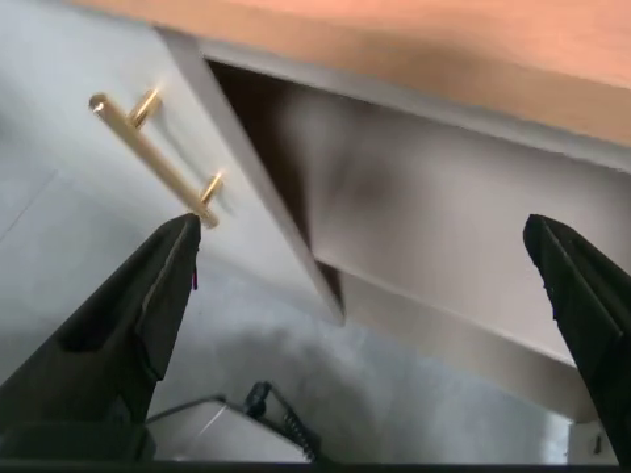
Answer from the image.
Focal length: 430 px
Please report the distance between the lens and point (372, 188). Use m. Tell me briefly.

Roughly 0.513 meters.

How far into the scene is point (346, 171), counting from the camera? Use m. Tell me briefly.

Looks like 0.525 meters.

What's the as-the-crow-flies distance from point (569, 20) to point (559, 401)? Use m. Tell me briefly.

Approximately 0.661 meters.

If I'm looking through this camera, how far away is point (559, 401)? Use m. Tell me briefly.

About 0.623 meters.

Find out if point (329, 418) is farther than 1.5 meters from the camera
(Y/N)

N.

How far is point (508, 321) from me, looking through this camera? Use m. Tell me briefly.

0.427 meters or so.

Which sits further from the lens, point (548, 388) or point (569, 20)? Answer in a sentence.

The more distant is point (548, 388).

